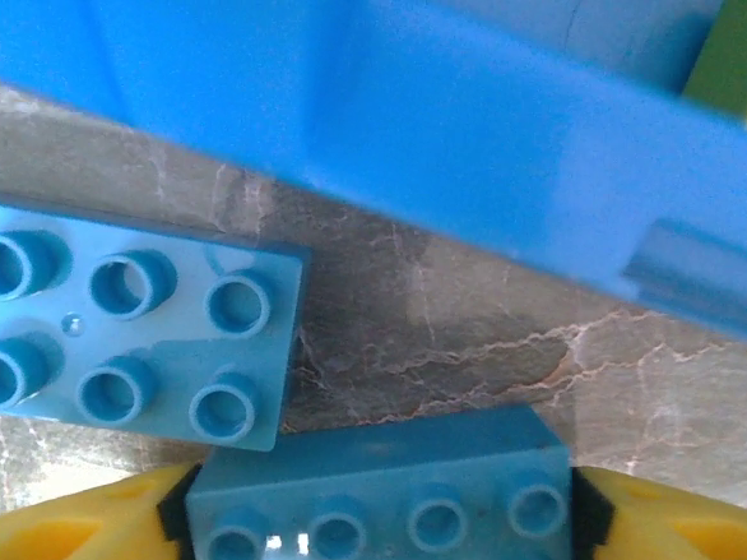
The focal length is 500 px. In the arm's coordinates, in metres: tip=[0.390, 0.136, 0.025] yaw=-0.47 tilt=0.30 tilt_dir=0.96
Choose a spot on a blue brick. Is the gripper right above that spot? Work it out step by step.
Blue brick: at (439, 513)
Spot straight below the gripper: (385, 489)
Error right in the picture ≈ 0.008 m
Error up in the picture ≈ 0.002 m
Picture right, in the arm's axes = (cos(yaw), sin(yaw)) = (cos(-0.47), sin(-0.47)) = (0.892, -0.453)
Picture up, in the arm's axes = (-sin(yaw), cos(yaw)) = (0.453, 0.892)
Move = error right × picture right + error up × picture up = 0.008 × (0.892, -0.453) + 0.002 × (0.453, 0.892) = (0.008, -0.002) m
Goal = tip + move = (0.390, 0.136) + (0.008, -0.002) = (0.398, 0.134) m
Distance to move = √(0.008² + (-0.002)²) = 0.008 m
Lined up (within 0.02 m)? 0.008 < 0.02, so yes
